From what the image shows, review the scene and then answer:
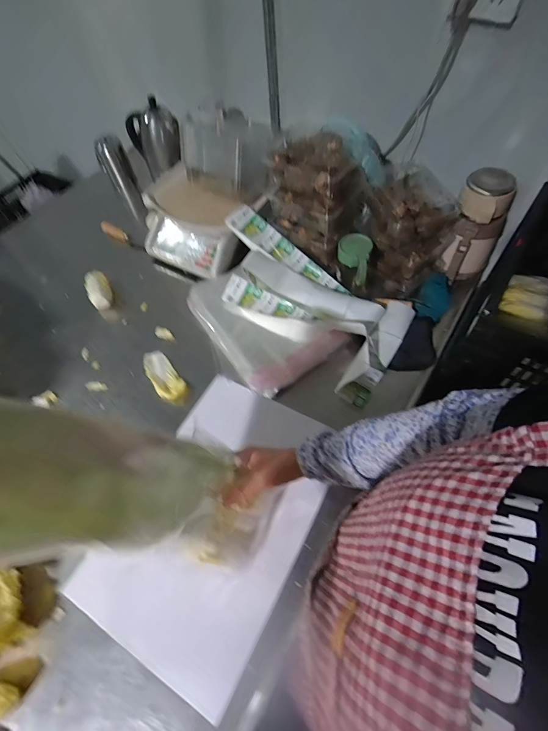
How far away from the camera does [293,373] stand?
26.38 inches

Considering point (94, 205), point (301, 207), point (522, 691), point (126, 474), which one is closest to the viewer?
point (522, 691)

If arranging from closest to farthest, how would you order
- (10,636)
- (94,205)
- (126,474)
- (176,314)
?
(126,474) < (10,636) < (176,314) < (94,205)

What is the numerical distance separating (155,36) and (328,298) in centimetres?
87.5

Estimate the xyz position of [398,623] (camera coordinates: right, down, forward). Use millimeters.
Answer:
(74, 153, 202)

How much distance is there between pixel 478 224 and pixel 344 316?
31.9 cm

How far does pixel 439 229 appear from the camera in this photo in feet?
2.325

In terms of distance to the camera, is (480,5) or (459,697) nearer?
(459,697)

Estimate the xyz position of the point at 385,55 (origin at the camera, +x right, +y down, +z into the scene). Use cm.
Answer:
(19.0, -52.4, 57.7)

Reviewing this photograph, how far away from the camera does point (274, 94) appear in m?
0.814

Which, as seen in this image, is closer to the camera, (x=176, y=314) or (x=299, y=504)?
(x=299, y=504)

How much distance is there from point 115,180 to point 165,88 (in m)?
0.306

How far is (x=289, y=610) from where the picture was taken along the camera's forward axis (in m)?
0.495

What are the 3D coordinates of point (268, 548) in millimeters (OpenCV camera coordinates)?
(-9, 292, 543)

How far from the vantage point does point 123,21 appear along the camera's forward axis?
0.924 meters

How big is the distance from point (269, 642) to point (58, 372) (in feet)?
2.133

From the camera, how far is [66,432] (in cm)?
25.5

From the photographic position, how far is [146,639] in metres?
0.499

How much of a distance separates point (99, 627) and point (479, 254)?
3.217 feet

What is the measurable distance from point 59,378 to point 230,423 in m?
0.397

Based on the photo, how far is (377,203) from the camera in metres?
0.666

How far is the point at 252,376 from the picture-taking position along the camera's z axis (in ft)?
2.165

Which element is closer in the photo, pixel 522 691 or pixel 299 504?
pixel 522 691
